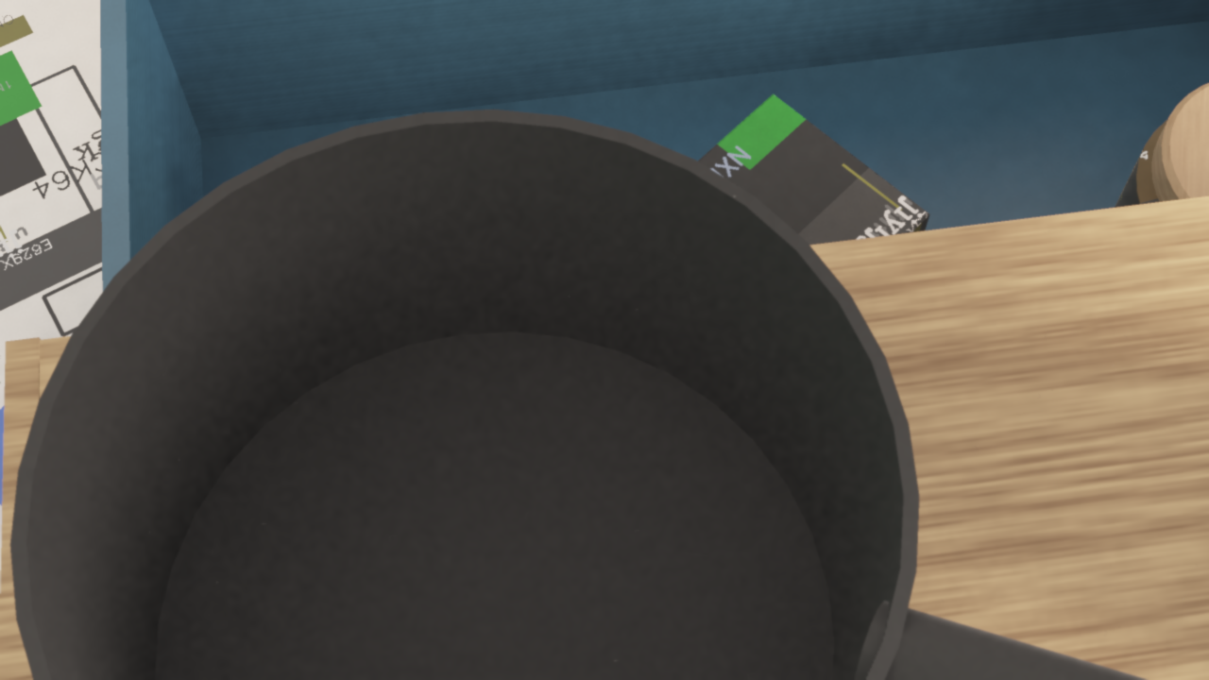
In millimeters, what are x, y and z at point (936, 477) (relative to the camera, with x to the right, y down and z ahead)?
(82, 34, 430)

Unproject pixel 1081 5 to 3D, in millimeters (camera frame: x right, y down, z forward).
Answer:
(182, -128, 664)

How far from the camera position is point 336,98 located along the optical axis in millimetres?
651

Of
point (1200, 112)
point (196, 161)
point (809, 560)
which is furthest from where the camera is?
point (196, 161)

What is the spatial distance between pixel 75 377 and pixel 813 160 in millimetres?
285

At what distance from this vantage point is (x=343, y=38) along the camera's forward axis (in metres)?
0.620

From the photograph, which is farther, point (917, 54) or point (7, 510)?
point (917, 54)

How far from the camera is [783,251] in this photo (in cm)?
35.5

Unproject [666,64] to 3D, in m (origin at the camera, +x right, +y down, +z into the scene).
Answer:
(0.024, -0.105, 0.661)

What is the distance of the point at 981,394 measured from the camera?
0.440 meters

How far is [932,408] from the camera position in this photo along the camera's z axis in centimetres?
43.9

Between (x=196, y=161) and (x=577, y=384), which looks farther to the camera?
(x=196, y=161)

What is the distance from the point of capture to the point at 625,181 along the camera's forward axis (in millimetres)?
374

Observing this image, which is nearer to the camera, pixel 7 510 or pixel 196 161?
pixel 7 510

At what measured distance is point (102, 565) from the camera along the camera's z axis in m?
0.368

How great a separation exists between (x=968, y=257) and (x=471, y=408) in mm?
137

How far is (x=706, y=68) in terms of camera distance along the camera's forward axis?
0.667 meters

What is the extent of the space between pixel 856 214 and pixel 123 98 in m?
0.230

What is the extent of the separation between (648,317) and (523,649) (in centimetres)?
8.4

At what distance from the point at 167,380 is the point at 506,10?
27.7cm

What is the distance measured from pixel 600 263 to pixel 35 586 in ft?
0.489

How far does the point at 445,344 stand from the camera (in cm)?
44.3

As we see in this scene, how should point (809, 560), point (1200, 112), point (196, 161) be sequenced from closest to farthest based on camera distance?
point (809, 560) → point (1200, 112) → point (196, 161)
